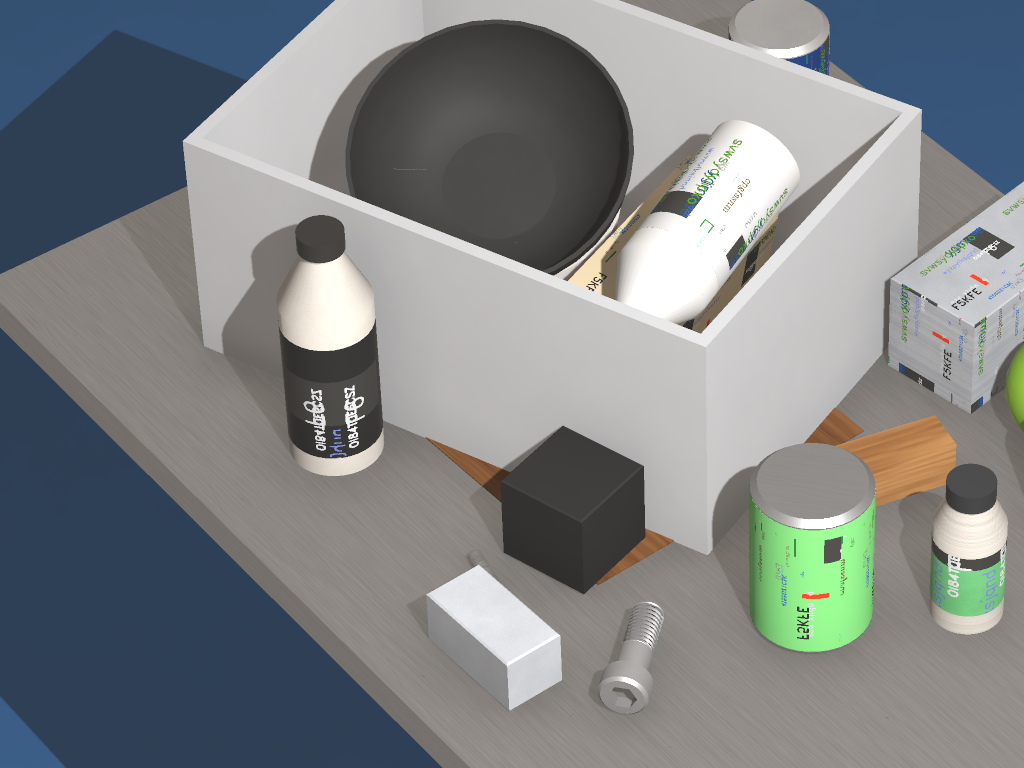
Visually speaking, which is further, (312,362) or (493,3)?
(493,3)

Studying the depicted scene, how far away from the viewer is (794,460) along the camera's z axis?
108.36 inches

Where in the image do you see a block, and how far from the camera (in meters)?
(906, 458), 2.865 meters

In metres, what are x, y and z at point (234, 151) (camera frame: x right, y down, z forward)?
(-0.172, -0.144, 2.891)

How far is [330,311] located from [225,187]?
0.412ft

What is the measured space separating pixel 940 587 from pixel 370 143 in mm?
479

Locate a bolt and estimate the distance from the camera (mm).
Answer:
(633, 662), 2744 mm

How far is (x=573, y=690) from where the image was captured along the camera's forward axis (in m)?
2.771

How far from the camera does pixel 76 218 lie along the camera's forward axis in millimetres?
4101

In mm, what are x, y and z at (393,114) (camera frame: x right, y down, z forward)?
(-76, -172, 2978)

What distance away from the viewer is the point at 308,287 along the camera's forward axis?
9.288 ft

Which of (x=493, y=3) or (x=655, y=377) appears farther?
(x=493, y=3)

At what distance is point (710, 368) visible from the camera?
2757 mm

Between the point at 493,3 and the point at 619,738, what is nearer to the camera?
the point at 619,738

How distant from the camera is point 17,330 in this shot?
305.1 cm

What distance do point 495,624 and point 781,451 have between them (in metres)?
0.198

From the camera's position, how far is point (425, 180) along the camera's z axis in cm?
298.5

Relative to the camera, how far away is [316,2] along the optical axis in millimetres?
4324

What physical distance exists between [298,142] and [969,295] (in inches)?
17.57
